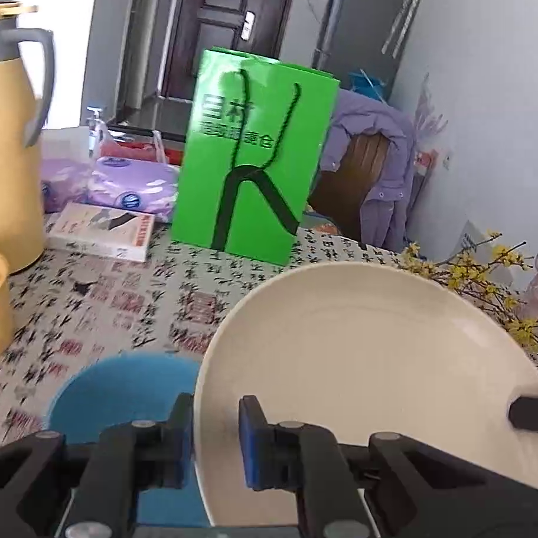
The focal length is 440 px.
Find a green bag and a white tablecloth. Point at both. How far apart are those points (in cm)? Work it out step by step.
Green bag: pixel (251, 157), depth: about 54.4 cm
White tablecloth: pixel (127, 305), depth: about 49.0 cm
Gap in the image plane: about 23.6 cm
Depth gap = 54.4 - 49.0 = 5.4 cm
Straight-line distance = sqrt(gap in the image plane^2 + depth gap^2) = sqrt(23.6^2 + 5.4^2) = 24.2 cm
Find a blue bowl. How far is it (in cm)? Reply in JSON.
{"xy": [116, 394], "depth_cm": 32.9}
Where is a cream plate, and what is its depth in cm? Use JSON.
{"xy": [369, 376], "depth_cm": 20.4}
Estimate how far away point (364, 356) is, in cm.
20.7
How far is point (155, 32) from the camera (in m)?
3.691
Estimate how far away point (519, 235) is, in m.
1.208
